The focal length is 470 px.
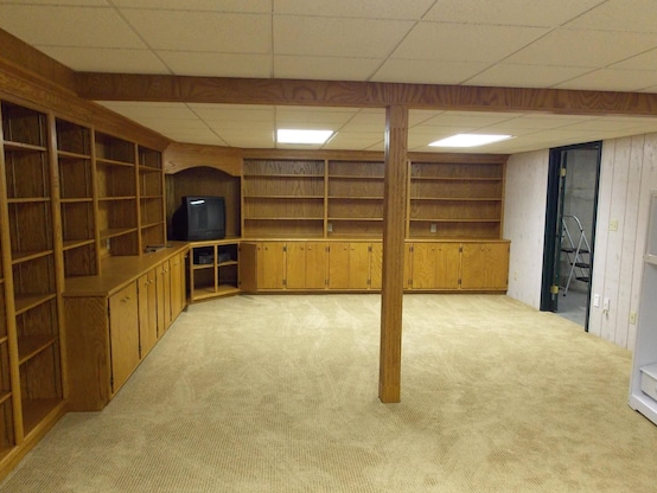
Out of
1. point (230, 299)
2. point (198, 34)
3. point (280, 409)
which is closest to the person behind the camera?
point (198, 34)

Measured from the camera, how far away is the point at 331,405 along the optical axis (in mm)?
3331

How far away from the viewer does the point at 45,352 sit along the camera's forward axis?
10.1 feet

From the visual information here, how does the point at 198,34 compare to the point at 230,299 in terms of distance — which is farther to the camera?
the point at 230,299

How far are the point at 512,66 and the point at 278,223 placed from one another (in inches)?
197

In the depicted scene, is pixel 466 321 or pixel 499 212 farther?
pixel 499 212

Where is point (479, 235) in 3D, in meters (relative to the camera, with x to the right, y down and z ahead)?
(2.38, -0.18, 7.48)

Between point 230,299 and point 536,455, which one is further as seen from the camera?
point 230,299

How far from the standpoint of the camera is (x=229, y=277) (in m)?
7.18

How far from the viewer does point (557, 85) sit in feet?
10.2

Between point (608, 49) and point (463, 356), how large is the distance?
2873 millimetres

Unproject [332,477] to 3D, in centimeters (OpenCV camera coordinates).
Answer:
(2, 122, 249)

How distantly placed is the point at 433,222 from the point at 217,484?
5745 mm

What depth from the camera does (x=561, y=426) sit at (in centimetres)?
307

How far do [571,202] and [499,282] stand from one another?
1.76 m

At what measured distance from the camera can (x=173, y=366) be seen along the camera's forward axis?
13.2 ft

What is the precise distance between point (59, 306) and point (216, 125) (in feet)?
7.30

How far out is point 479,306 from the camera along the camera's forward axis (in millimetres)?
6381

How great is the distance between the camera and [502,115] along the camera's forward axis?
379 centimetres

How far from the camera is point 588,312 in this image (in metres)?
5.23

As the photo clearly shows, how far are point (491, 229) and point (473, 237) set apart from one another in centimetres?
33

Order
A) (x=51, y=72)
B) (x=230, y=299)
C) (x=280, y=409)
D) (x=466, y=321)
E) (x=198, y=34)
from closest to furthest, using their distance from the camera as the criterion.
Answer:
(x=198, y=34) < (x=51, y=72) < (x=280, y=409) < (x=466, y=321) < (x=230, y=299)

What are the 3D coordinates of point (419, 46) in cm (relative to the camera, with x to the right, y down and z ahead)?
(45, -99, 235)
